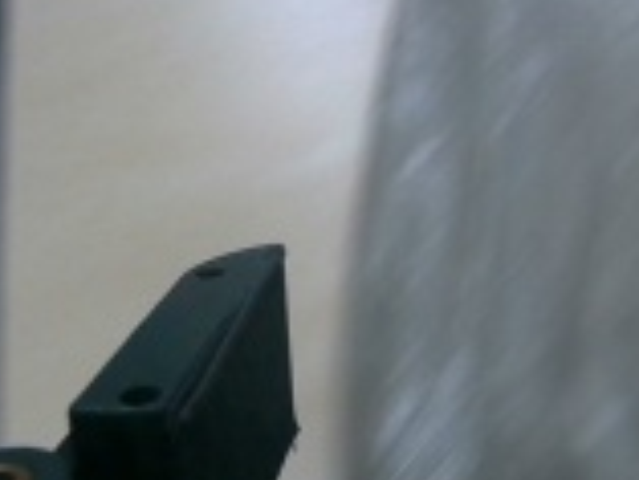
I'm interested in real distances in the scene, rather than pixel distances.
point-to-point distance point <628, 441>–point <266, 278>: 3.9 inches
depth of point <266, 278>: 3.8 inches
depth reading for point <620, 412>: 6.6 inches
